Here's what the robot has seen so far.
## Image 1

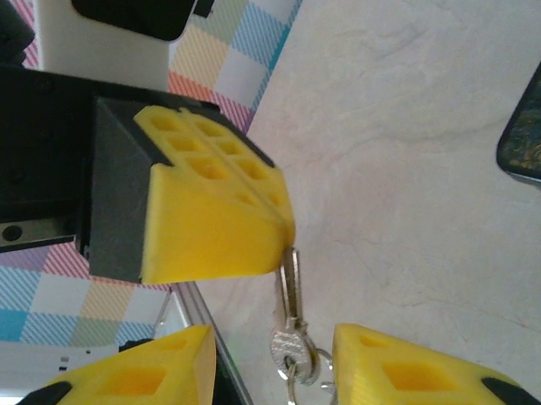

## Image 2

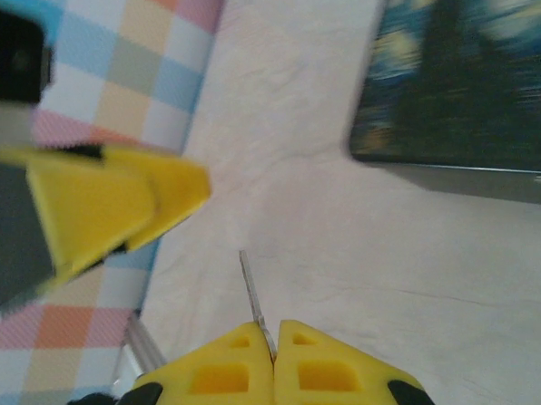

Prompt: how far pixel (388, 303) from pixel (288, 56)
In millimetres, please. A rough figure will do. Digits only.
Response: 342

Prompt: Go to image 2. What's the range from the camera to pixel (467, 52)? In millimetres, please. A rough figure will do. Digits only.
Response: 177

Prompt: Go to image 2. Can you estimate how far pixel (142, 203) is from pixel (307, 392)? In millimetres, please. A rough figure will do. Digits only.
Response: 90

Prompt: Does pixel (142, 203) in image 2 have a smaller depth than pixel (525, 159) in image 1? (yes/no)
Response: yes

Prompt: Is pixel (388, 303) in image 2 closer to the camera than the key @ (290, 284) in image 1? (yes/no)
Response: no

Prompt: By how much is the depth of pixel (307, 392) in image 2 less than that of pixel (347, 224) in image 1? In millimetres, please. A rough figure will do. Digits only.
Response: 326

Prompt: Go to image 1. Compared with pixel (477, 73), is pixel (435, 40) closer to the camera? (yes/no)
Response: no

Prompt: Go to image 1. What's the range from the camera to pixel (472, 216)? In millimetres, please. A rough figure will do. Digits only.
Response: 275

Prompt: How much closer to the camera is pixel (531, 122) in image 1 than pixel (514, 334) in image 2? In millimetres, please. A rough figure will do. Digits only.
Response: 30

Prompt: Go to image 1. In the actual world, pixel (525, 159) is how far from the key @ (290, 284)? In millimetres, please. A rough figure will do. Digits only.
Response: 149

